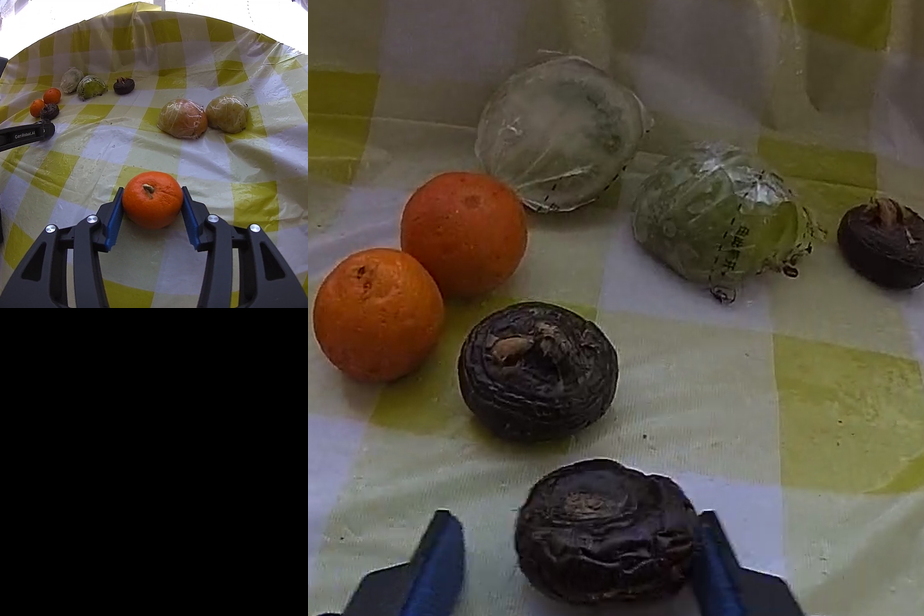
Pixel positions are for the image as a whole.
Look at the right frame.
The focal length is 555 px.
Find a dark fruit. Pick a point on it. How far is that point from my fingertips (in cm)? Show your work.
Where the fingertips would meet: at (581, 535), depth ≈ 13.1 cm
Dark fruit: at (606, 545), depth ≈ 10.1 cm
Forward = object depth − fingertip depth = 10.1 − 13.1 = -3.0 cm
Right of the fingertips ≈ 0.5 cm
Down from the fingertips ≈ -0.6 cm
Total distance = √(forward² + right² + down²) = √((-3.0)² + 0.5² + (-0.6)²) = 3.1 cm
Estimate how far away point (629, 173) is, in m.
0.22
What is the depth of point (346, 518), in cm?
12.9
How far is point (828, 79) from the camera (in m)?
0.20
